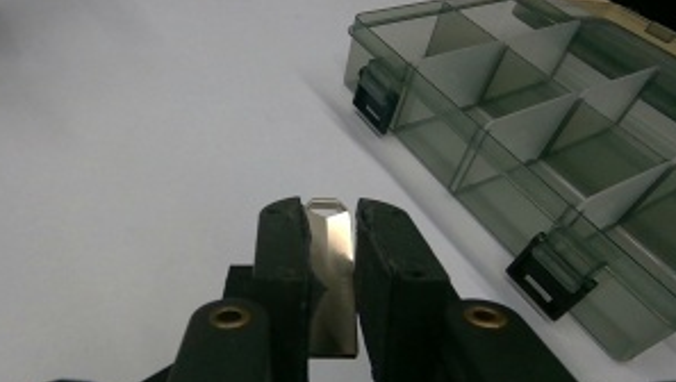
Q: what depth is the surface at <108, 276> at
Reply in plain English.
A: The camera's distance to the surface at <108, 276> comes out to 179 mm.
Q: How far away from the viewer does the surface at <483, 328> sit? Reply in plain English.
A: As far as I can tell, the surface at <483, 328> is 69 mm from the camera.
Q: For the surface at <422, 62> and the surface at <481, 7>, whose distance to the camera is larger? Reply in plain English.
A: Comparing the surface at <481, 7> and the surface at <422, 62>, the more distant object is the surface at <481, 7>.
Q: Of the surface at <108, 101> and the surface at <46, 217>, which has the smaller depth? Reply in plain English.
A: Between the surface at <46, 217> and the surface at <108, 101>, the nearer to the camera turns out to be the surface at <46, 217>.
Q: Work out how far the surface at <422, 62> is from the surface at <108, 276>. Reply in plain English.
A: Taking depth into account, the surface at <422, 62> and the surface at <108, 276> are 169 mm apart.
